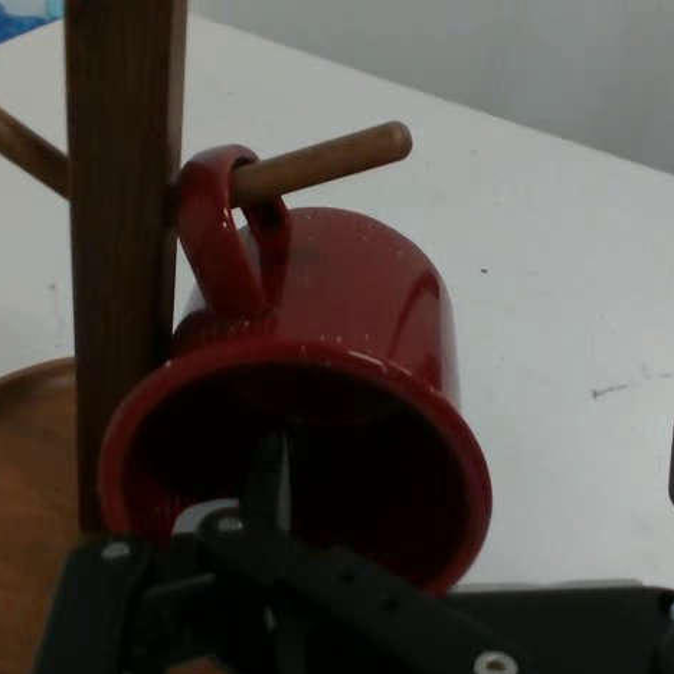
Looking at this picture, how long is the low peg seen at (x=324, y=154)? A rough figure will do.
0.04 meters.
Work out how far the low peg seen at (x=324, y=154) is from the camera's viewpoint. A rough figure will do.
0.21 meters.
